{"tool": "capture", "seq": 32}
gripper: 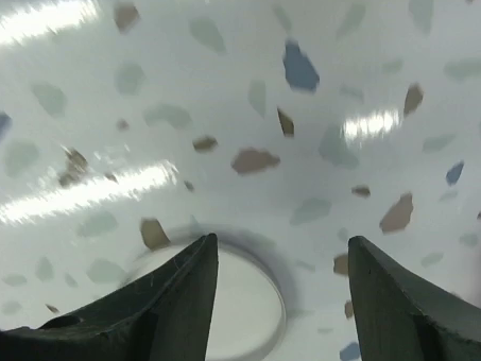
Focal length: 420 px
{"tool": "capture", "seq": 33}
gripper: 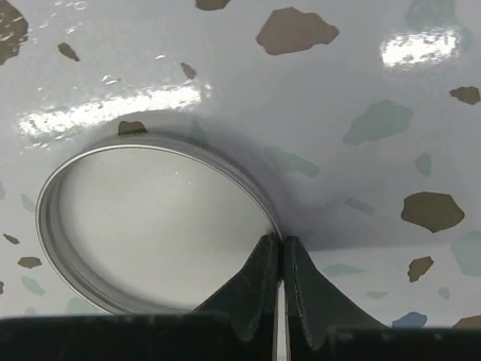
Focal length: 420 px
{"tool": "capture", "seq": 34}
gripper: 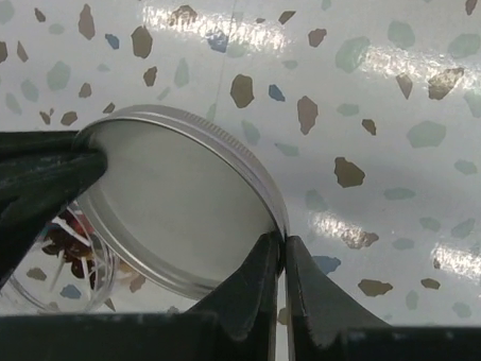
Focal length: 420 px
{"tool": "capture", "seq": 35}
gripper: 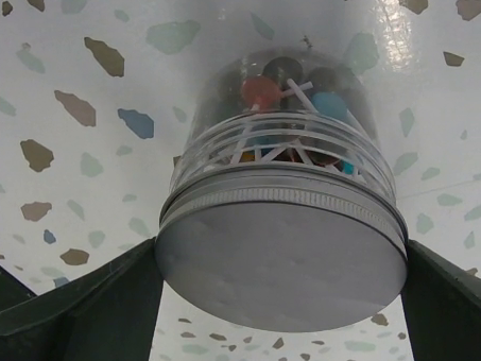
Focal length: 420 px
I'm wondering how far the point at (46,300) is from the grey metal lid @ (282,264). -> 6.1 cm
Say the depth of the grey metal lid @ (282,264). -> 12.2 cm
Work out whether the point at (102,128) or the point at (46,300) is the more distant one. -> The point at (102,128)
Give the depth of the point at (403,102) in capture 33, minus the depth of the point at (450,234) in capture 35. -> -11.6 cm
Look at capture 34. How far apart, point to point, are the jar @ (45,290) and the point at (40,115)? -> 12.9 cm
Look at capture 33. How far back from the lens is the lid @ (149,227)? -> 15.2 cm
